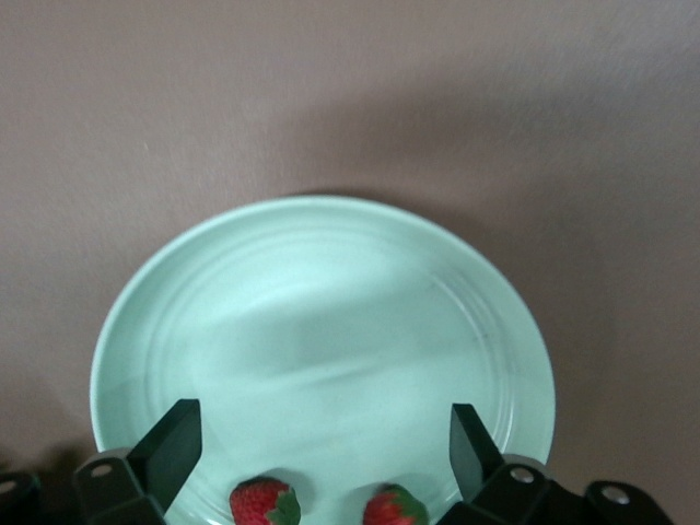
> Which side of the fingers is the plate near x=326, y=325 on, and how far over?
0.2 centimetres left.
> Which side of the fingers is the red strawberry near x=264, y=500 on, and how far over?
A: 3.2 centimetres left B: 3.2 centimetres right
A
> Along the direction of approach, how far does the plate near x=326, y=325 lie ahead of the tips?
A: 1.5 centimetres B: 0.3 centimetres C: 3.1 centimetres D: 0.7 centimetres
C
